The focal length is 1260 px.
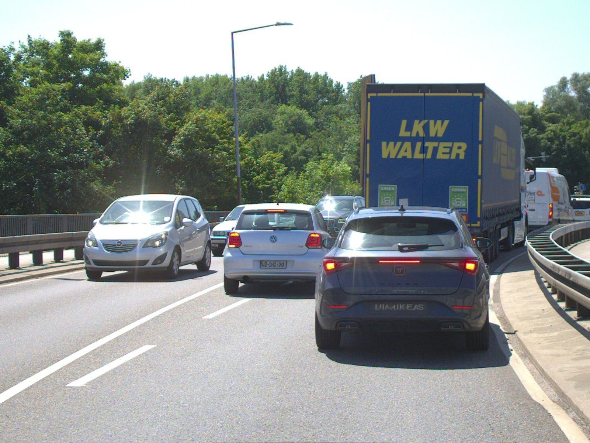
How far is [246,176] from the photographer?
5781cm

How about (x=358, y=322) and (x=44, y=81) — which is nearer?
(x=358, y=322)

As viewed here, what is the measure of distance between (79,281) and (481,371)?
12944 millimetres

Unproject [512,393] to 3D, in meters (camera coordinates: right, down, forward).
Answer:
(1.75, 1.38, 10.20)

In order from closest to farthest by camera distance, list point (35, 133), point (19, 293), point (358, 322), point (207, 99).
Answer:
point (358, 322)
point (19, 293)
point (35, 133)
point (207, 99)

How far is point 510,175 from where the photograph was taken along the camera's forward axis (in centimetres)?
3143

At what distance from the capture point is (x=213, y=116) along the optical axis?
5232cm

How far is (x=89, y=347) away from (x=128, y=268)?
405 inches

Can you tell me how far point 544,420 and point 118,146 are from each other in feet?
143

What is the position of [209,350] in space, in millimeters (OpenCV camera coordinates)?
(-878, 1309, 12918)

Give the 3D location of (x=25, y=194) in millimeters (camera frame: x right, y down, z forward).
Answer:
(-10431, -1049, 48939)

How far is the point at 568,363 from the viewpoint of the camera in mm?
11418

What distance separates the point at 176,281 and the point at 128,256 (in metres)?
1.03

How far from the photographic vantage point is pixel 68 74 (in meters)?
54.1

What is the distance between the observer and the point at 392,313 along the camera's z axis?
38.4ft

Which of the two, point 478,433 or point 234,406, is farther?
point 234,406

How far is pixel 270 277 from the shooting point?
64.3 feet

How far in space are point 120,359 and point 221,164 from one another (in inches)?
1603

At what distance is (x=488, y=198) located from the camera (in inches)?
1053

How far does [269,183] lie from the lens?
6600cm

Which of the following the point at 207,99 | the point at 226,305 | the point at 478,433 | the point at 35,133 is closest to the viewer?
the point at 478,433

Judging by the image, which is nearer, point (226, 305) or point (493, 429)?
point (493, 429)

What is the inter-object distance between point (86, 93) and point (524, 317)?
39839 mm
